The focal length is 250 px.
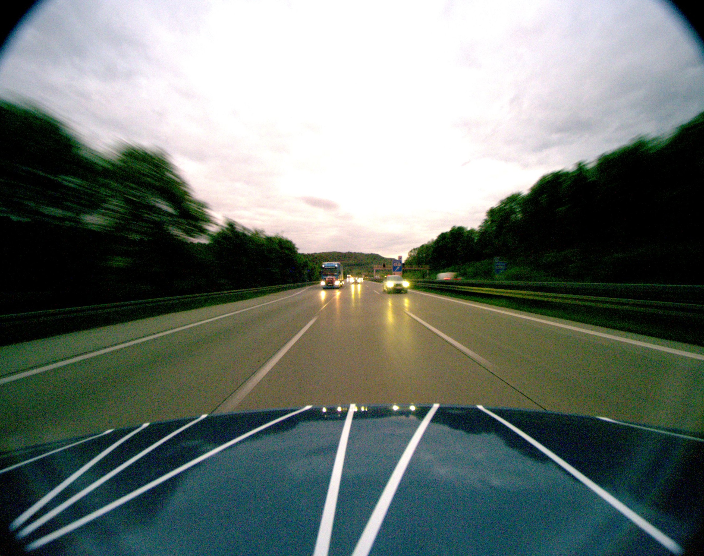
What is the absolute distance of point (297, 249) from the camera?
55821mm

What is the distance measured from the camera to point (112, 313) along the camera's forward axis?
30.3 feet

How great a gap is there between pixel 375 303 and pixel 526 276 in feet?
28.8

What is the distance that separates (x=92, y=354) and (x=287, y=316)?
610cm

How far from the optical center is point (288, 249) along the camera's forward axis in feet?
162

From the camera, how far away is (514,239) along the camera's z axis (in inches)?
2549

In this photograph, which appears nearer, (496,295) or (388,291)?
(496,295)

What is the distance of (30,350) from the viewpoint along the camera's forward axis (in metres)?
6.35

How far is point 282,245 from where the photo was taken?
4757 centimetres

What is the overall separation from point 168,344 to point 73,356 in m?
1.75

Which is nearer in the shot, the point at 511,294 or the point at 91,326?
the point at 91,326

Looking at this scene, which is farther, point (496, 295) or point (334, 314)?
point (496, 295)

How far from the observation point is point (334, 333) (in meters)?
7.43

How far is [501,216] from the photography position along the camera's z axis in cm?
6961

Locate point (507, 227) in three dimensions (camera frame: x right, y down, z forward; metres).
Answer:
(41.40, -14.29, 66.54)

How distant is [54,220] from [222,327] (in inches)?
493

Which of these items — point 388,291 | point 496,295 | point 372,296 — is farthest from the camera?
point 388,291

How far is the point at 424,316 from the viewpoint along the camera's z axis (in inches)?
394

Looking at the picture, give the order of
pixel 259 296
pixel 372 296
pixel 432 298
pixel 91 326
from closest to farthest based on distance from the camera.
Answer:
1. pixel 91 326
2. pixel 432 298
3. pixel 372 296
4. pixel 259 296

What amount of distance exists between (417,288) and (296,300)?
14.9 meters

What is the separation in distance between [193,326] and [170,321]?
2.33m

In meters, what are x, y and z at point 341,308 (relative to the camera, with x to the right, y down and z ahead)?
(-0.63, 1.49, 13.28)

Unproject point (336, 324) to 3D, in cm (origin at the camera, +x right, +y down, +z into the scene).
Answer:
(-59, 156, 890)
